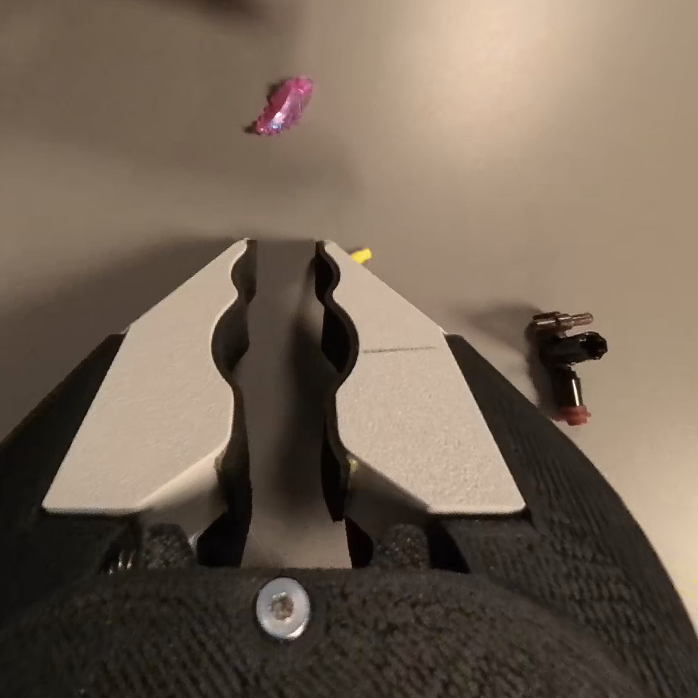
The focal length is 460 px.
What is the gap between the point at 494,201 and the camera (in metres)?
0.155

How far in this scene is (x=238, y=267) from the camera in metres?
0.116

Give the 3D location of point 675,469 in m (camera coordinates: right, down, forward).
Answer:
(0.087, 0.030, 0.147)

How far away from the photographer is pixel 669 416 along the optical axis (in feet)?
0.488

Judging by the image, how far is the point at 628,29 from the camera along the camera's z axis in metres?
0.162

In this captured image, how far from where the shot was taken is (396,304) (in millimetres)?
106

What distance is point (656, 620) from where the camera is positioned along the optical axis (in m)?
0.063

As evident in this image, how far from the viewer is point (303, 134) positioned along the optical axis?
0.157 m

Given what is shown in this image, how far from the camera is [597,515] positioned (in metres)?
0.072

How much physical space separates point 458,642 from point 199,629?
0.088ft

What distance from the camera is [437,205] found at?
155 mm

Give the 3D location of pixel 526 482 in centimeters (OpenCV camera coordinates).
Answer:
(2.4, 1.8, 7.5)

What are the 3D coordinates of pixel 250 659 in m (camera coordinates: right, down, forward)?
(-0.011, 0.030, 0.050)
